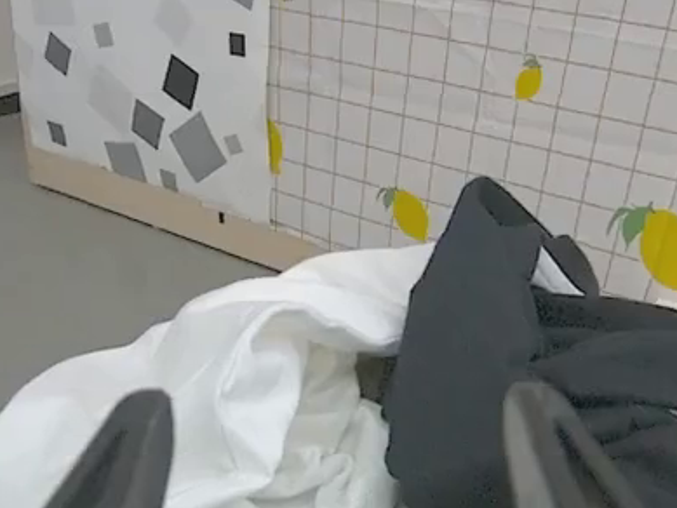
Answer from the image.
Would the point at 310,359 be farther from the viewpoint than the point at 524,152?

No

Would the point at 326,487 be farther from the viewpoint than the point at 446,21?

No

Would the point at 183,113 be farther from the viewpoint than the point at 395,80?

Yes

